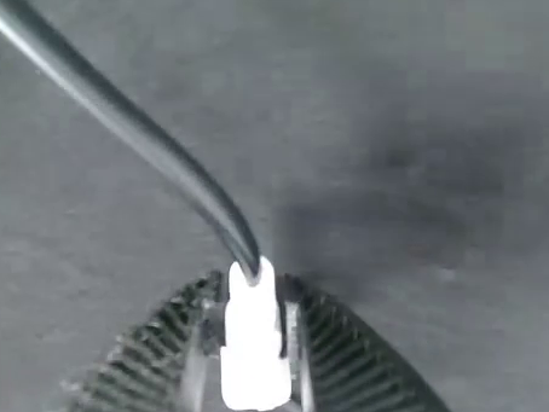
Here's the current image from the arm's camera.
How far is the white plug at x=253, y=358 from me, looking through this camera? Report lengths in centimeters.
12.1 cm
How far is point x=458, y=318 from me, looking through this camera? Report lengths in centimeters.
14.8 cm
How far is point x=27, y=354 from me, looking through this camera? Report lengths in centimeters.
17.2 cm
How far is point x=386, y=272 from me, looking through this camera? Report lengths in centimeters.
14.1 cm
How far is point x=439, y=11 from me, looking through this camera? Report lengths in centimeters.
10.2 cm
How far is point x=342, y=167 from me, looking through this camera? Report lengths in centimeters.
12.4 cm
